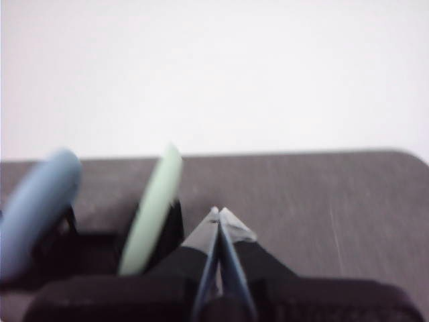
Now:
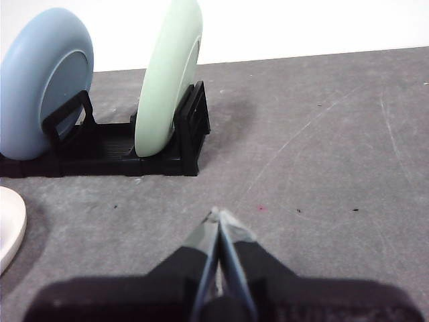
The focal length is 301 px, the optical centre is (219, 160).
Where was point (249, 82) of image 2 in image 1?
[219, 180]
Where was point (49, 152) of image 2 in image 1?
[33, 272]
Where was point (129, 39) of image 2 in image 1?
[109, 132]
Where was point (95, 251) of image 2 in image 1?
out of view
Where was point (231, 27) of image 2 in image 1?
[203, 126]
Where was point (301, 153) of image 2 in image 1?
hidden
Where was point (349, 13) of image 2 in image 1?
[303, 120]
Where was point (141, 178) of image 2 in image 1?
hidden
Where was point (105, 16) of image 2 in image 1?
[88, 113]
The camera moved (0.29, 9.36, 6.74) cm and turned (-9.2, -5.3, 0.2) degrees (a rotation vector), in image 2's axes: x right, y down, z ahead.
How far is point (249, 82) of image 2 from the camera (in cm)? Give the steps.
In image 1: (219, 180)
Lens distortion: small
Without the rotation = (219, 180) rotated by (9.2, 5.3, -0.2) degrees = (247, 131)
Disparity in y = 131 - 82 = 49 px
Pixels from centre = 131 - 160 = -29 px
Depth = (focal length * move down - pixels from centre * move ahead) / disparity = (301 * 9.36 - (-29) * 6.74) / 49 = (2817.36 - (-195.46)) / 49 = 3012.82 / 49 = 61.5 cm
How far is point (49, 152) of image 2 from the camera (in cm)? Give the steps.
In image 1: (33, 272)
Lens distortion: small
Without the rotation = (33, 272) rotated by (9.2, 5.3, -0.2) degrees = (77, 216)
Disparity in y = 216 - 152 = 64 px
Pixels from centre = 216 - 160 = 56 px
Depth = (focal length * move down - pixels from centre * move ahead) / disparity = (301 * 9.36 - 56 * 6.74) / 64 = (2817.36 - 377.44) / 64 = 2439.92 / 64 = 38.1 cm
